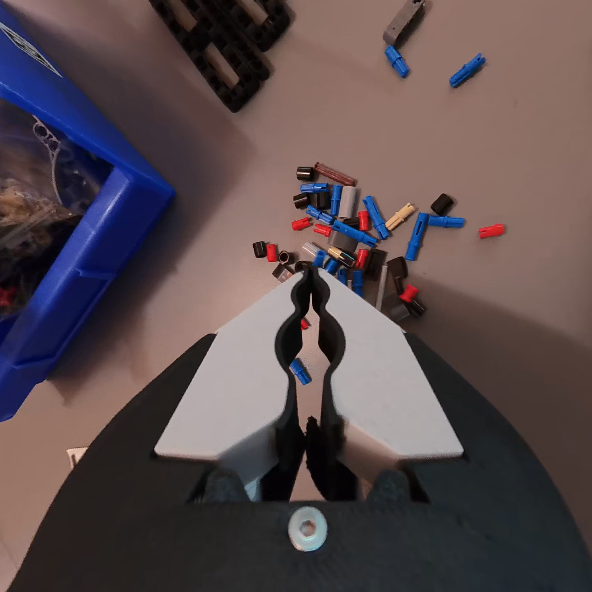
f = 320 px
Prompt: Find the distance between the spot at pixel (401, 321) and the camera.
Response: The depth of the spot at pixel (401, 321) is 16.5 centimeters.

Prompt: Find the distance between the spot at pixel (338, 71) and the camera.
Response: The depth of the spot at pixel (338, 71) is 17.7 centimeters.

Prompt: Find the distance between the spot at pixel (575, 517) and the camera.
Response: The depth of the spot at pixel (575, 517) is 13.6 centimeters.

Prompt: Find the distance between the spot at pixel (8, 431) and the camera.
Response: The depth of the spot at pixel (8, 431) is 27.7 centimeters.

